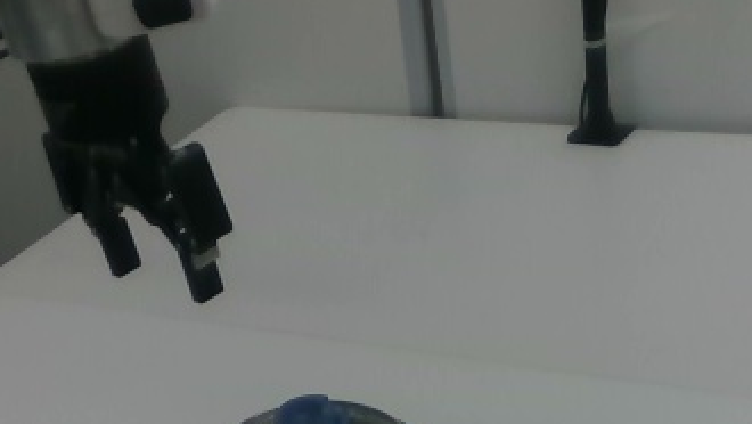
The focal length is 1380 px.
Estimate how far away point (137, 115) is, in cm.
82.9
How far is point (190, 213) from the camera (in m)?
0.831
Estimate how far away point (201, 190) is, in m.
0.834
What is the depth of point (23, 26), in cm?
78.8
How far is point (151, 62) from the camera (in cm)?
83.6
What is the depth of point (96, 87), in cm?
81.1
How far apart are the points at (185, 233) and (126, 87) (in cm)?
9.4
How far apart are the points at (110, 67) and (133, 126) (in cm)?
3.8
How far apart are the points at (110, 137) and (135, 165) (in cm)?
2.5
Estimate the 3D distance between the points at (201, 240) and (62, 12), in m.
0.152
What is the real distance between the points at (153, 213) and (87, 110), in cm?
7.3
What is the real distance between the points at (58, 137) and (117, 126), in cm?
4.2
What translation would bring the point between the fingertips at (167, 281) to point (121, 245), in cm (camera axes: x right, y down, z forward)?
-3.4, -2.7, 1.9
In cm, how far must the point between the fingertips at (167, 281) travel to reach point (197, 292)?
5.1
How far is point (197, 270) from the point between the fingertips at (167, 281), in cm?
5.6
